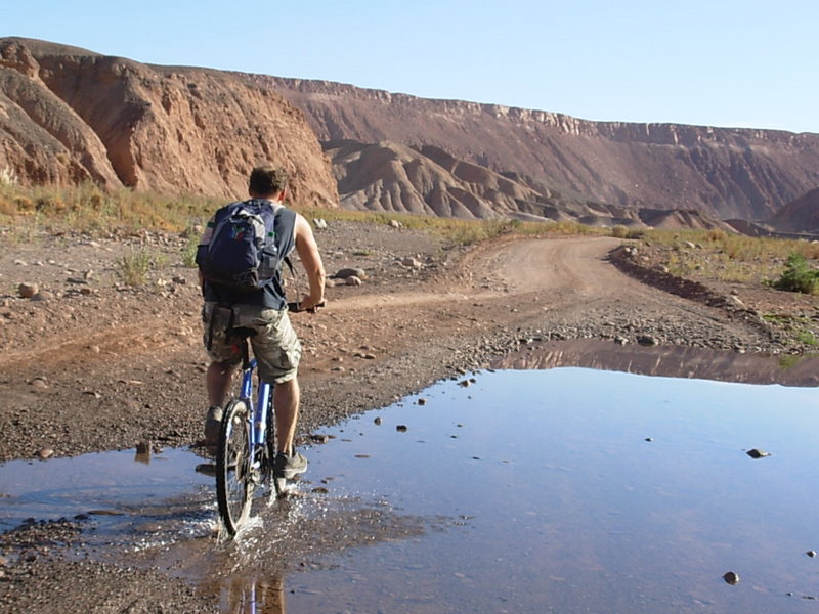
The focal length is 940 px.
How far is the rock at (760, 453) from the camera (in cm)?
694.5
